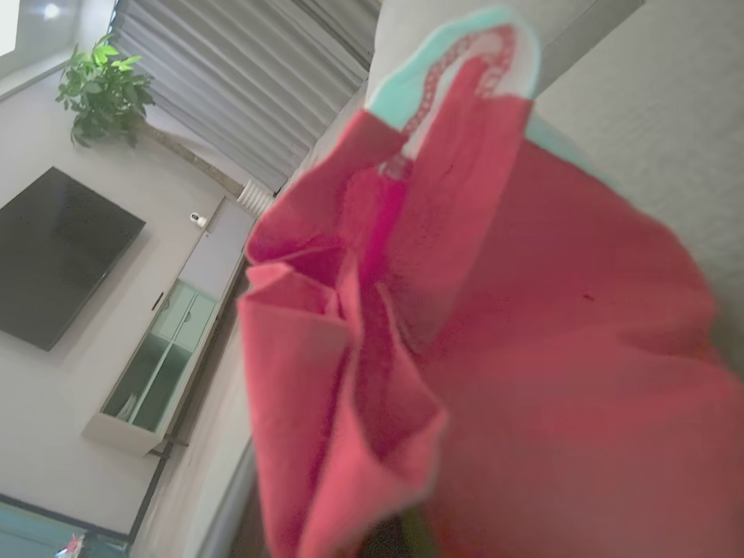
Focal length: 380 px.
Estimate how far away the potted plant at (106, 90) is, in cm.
304.0
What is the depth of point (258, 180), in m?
4.251
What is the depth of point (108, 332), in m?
2.422
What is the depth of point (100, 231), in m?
2.661
